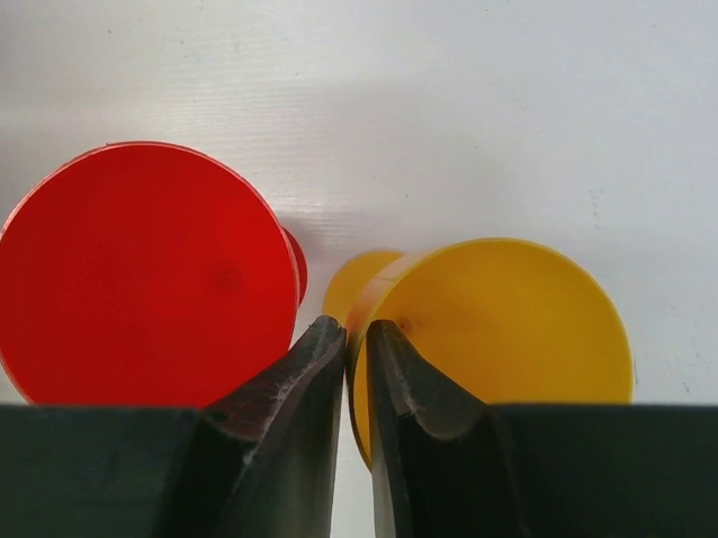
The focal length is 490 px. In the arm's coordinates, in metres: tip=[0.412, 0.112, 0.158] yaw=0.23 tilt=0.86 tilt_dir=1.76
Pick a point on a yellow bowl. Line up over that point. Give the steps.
Yellow bowl: at (503, 314)
Where the gripper would land: (345, 294)
Gap right in the picture: about 0.052 m
Gap up in the picture: about 0.002 m
Picture right, in the arm's axes = (cos(yaw), sin(yaw)) = (cos(0.23), sin(0.23)) = (0.974, 0.228)
Picture up, in the arm's axes = (-sin(yaw), cos(yaw)) = (-0.228, 0.974)
Move = gap right * picture right + gap up * picture up = 0.052 * (0.974, 0.228) + 0.002 * (-0.228, 0.974) = (0.050, 0.014) m
New position = tip + move = (0.412, 0.112) + (0.050, 0.014) = (0.462, 0.126) m
Length of the move = sqrt(0.050^2 + 0.014^2) = 0.052 m
Already lined up (within 0.02 m)? 0.052 >= 0.02, so no
